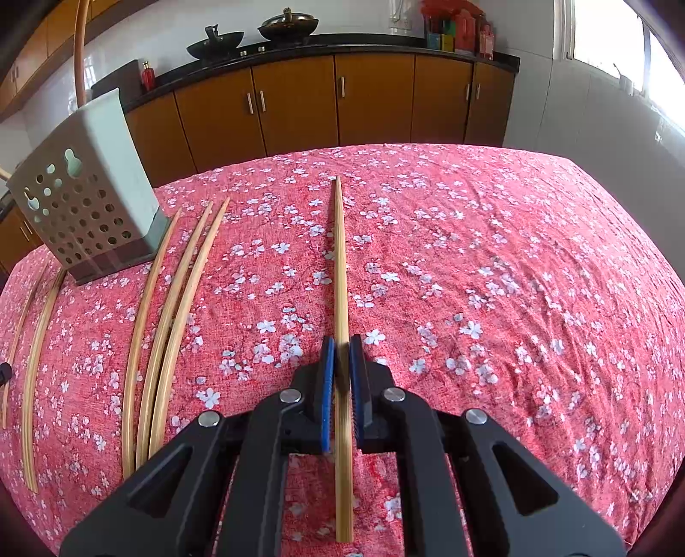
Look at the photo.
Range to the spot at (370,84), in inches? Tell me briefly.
The depth is 41.1 inches.

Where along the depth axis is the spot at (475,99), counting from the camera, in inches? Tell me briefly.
It's 45.5 inches away.

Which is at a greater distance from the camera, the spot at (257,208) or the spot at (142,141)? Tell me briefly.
The spot at (142,141) sits farther back.

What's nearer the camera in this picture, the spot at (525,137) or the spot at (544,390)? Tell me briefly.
The spot at (544,390) is closer.

